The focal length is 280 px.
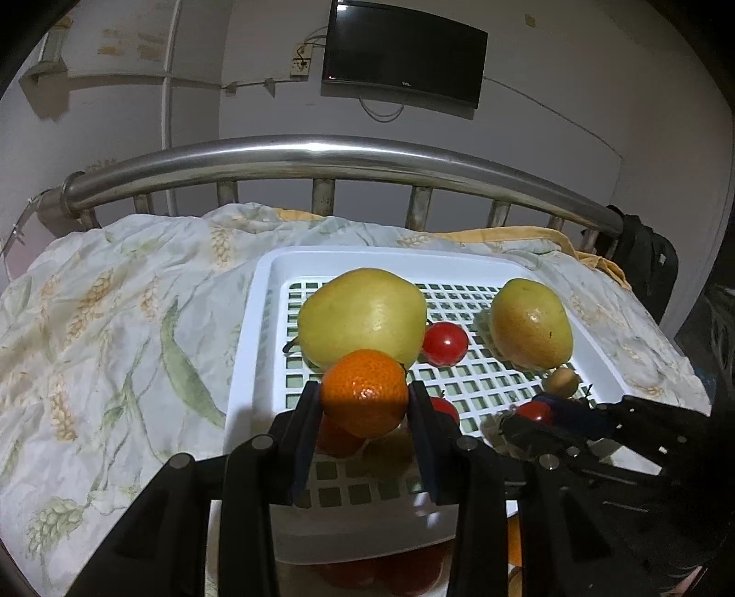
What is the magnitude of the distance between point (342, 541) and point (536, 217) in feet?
5.63

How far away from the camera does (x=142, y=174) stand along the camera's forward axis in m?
0.27

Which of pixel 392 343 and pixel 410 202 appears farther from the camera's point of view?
pixel 410 202

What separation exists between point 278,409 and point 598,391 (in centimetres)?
27.8

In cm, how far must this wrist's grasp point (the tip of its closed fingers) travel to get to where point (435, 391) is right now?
7.7

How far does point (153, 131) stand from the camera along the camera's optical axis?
530 millimetres

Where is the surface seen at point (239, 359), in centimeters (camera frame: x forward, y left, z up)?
(15.6, 7.4, -2.6)

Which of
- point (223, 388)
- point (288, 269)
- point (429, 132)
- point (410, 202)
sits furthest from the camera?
point (429, 132)

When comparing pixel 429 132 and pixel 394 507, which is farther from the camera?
pixel 429 132

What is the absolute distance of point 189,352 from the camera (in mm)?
184

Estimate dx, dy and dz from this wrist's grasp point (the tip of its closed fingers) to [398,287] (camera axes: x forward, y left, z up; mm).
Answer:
(27, -20, 51)

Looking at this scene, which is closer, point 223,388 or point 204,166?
point 223,388

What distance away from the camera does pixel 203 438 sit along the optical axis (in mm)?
137

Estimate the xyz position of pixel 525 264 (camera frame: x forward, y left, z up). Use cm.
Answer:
(37.4, -24.7, 8.0)

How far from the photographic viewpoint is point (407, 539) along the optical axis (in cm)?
9.0

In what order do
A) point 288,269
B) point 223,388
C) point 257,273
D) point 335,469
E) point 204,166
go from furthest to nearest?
point 204,166 → point 288,269 → point 257,273 → point 223,388 → point 335,469

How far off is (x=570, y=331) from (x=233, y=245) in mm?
334

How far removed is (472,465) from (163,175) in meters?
0.43

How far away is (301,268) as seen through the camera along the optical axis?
10.53 inches

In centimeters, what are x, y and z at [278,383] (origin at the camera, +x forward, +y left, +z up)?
(17.5, 5.5, -4.4)

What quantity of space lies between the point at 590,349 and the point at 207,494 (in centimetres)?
31.1

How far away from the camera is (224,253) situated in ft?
0.90

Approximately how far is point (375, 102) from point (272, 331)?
4.355 ft

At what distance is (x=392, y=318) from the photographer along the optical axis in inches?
5.87

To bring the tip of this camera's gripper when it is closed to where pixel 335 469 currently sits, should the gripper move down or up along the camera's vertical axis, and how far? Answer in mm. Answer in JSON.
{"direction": "down", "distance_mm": 47}

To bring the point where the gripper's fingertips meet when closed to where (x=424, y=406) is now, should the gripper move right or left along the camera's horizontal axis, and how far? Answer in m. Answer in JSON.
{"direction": "right", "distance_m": 0.023}

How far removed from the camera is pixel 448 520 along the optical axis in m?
0.10
